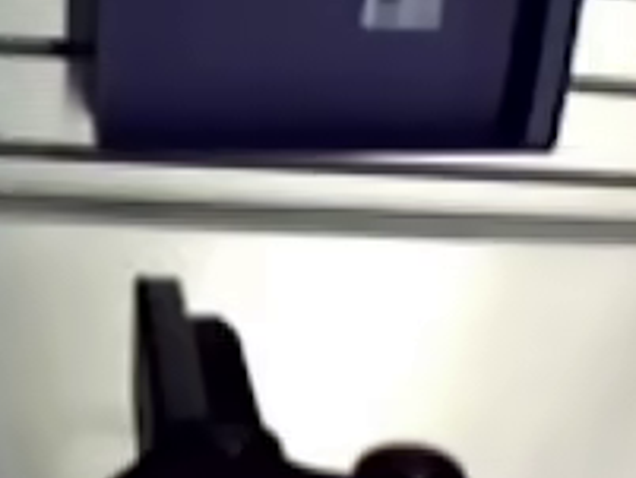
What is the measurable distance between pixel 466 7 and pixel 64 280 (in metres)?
0.221

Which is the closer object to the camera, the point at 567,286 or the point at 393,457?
the point at 393,457

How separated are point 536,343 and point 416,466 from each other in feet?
1.723

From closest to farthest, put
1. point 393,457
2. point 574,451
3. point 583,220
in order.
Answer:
point 393,457, point 583,220, point 574,451

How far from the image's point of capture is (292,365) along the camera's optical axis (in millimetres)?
611

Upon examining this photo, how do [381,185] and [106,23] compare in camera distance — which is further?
[381,185]

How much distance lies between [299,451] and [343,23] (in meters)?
0.239

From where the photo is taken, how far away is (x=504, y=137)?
21.77 inches

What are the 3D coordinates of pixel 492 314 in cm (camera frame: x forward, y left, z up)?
(62.1, -9.0, -3.9)

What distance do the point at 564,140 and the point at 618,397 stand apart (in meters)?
0.167

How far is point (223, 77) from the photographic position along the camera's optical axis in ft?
1.712

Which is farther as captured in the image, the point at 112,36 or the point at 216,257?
the point at 216,257

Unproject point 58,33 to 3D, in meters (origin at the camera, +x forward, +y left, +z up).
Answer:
(0.502, 0.109, 0.087)

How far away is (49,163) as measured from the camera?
536 mm

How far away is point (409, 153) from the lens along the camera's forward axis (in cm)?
54.5

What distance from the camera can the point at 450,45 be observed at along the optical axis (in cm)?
53.7

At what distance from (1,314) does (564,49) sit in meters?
0.287

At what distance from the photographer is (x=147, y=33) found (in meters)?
0.504

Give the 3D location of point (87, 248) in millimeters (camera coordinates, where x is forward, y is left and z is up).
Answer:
(545, 105, -4)

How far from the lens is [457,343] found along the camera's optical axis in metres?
0.625

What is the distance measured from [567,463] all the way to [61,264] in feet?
1.061

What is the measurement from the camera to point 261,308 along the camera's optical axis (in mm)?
588

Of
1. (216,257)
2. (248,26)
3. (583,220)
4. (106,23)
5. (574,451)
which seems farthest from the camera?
(574,451)
